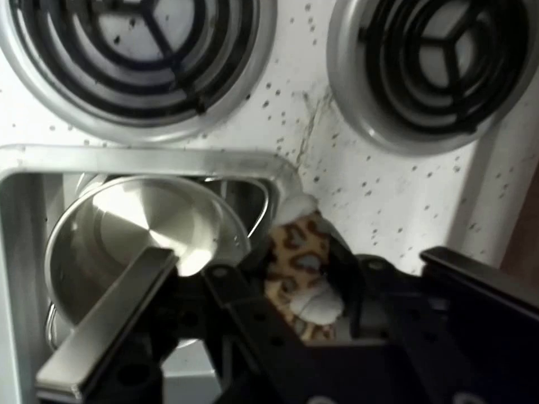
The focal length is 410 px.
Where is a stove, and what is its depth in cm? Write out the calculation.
Position in the image: (143, 68)
Opposite edges: (16, 71), (261, 71)
Size in the image = 261 - 16 = 245 px
Physical size ~ 11.1 cm
Depth = focal length * physical size / size in the image = 410 * 11.1 / 245 = 18.6 cm
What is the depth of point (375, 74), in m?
0.213
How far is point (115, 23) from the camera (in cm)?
18.7
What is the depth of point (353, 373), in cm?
8.2
